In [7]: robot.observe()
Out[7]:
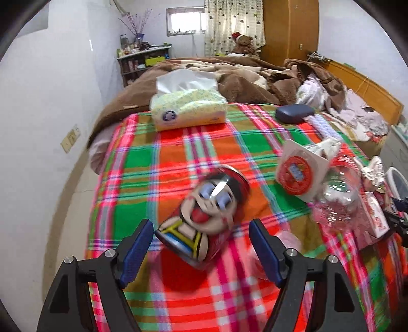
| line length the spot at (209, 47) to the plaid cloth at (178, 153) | 2442 millimeters. |
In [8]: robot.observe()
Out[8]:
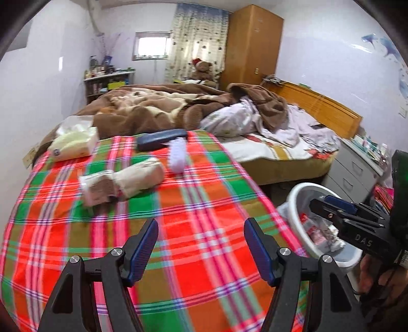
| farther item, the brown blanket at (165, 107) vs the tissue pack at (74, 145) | The brown blanket. |
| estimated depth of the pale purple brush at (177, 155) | 311 millimeters. |
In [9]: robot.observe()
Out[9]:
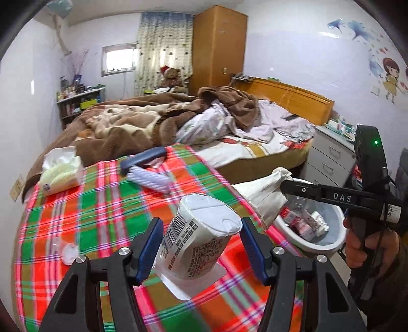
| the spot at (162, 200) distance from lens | 313 millimeters. |
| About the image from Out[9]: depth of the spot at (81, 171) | 346 millimeters. |
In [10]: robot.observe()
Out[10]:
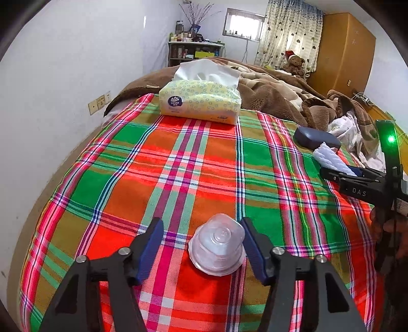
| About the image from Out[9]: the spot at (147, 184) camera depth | 327 millimeters. |
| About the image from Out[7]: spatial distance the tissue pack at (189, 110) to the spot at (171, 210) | 166 millimeters. |
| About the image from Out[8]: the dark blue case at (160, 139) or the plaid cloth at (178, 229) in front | The plaid cloth. |
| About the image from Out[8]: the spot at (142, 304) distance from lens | 125 millimeters. |
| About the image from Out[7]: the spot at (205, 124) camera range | 267 millimeters. |
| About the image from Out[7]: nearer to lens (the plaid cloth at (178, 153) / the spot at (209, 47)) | The plaid cloth at (178, 153). |
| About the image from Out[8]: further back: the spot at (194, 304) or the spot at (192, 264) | The spot at (192, 264). |
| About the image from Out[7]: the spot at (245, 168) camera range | 201 millimeters. |
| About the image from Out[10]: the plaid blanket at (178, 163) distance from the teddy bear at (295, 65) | 2560 millimeters. |
